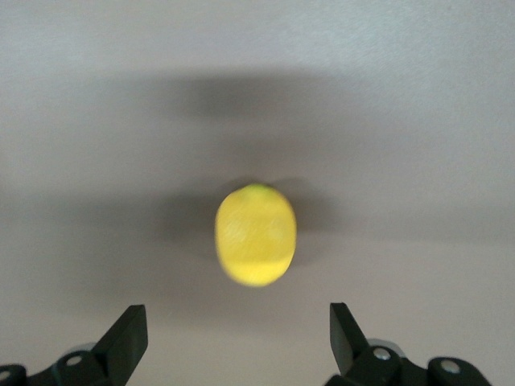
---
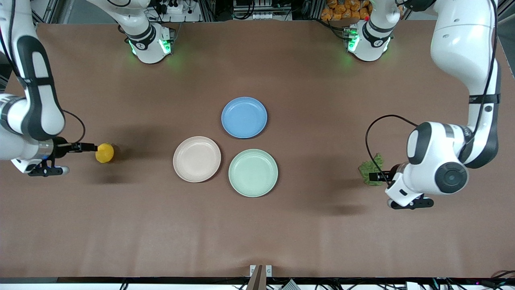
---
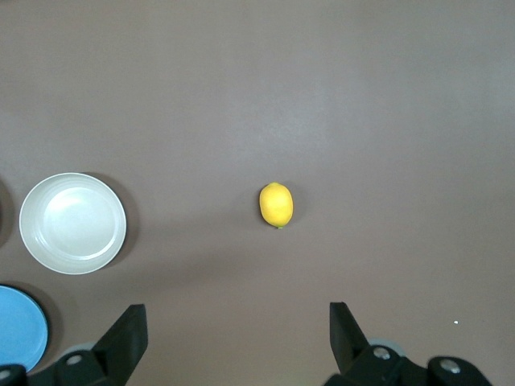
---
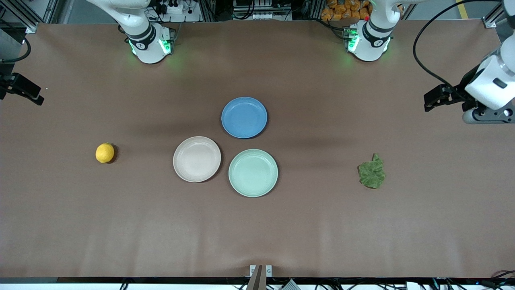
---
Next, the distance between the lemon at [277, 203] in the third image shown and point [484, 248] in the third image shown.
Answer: 47.9 centimetres
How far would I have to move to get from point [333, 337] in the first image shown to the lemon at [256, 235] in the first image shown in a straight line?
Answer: 9.4 centimetres
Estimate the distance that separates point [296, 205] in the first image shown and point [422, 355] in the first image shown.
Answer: 20.7 centimetres
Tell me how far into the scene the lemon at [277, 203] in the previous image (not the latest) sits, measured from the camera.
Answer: 58.3 centimetres
